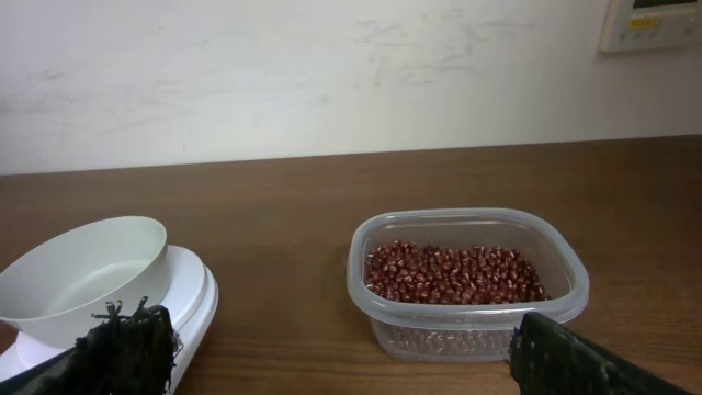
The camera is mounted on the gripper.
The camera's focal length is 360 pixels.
Getting the TCP in line with the bowl located at [425, 333] takes 0.051 m right and 0.112 m down.
As far as I can tell, the bowl located at [425, 333] is 0.240 m from the camera.
